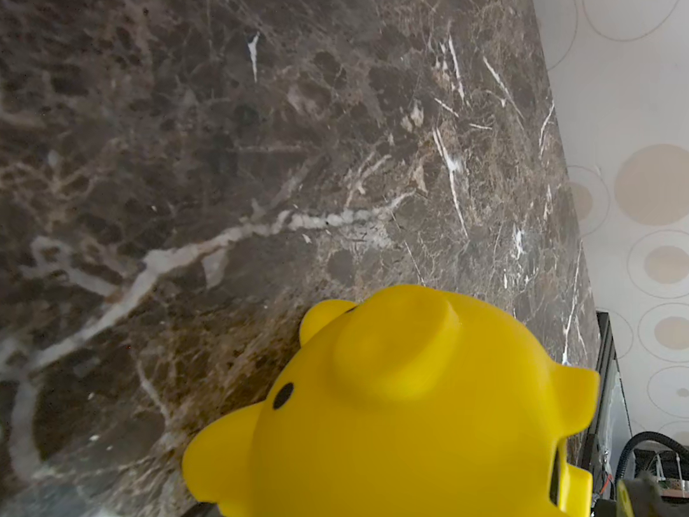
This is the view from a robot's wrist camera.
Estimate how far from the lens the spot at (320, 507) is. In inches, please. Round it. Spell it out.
Four inches

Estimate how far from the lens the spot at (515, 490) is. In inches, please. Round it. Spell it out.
Three inches

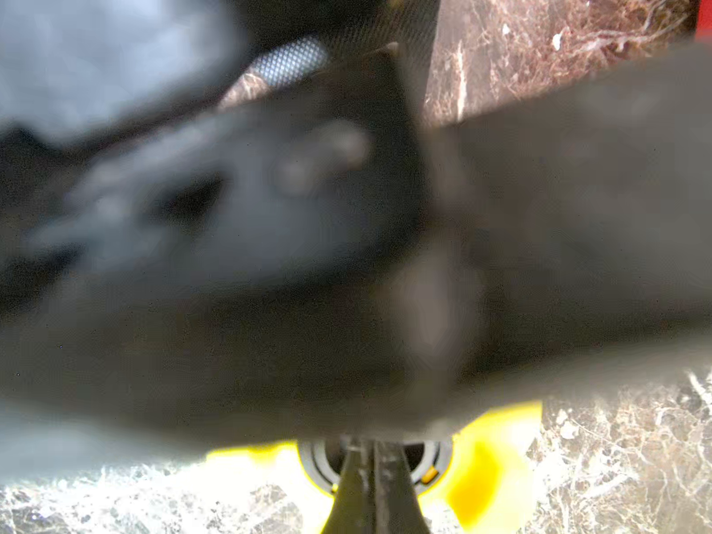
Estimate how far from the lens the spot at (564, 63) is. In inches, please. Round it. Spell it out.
Six inches

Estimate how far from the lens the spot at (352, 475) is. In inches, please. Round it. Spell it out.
Three inches

